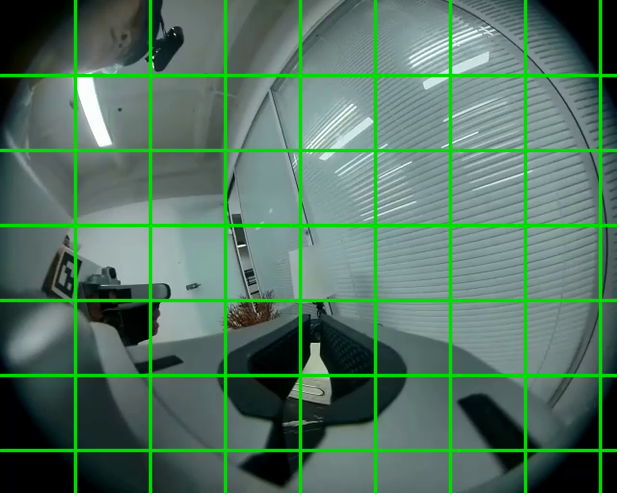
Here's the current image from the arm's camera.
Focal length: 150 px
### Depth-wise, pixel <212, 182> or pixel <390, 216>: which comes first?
Pixel <390, 216>.

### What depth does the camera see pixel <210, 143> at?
6.7 feet.

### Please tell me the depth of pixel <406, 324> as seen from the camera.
1.5 feet.

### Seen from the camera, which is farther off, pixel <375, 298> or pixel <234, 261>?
Pixel <234, 261>.

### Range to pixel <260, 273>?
4.7 feet.

